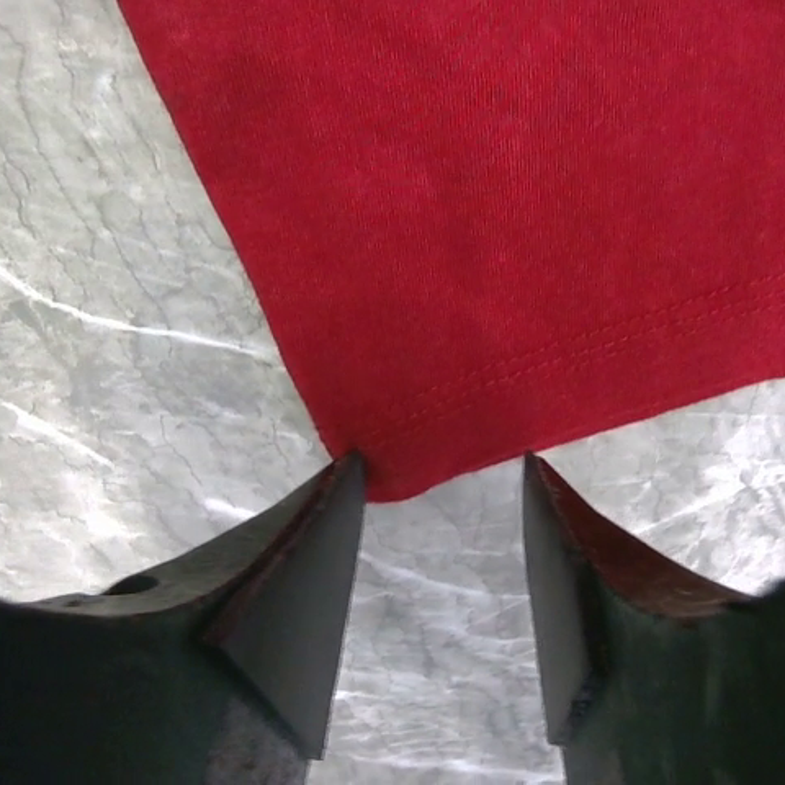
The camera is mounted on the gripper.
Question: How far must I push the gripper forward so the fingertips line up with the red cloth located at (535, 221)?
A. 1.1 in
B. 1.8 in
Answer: A.

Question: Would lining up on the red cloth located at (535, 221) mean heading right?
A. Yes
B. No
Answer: A.

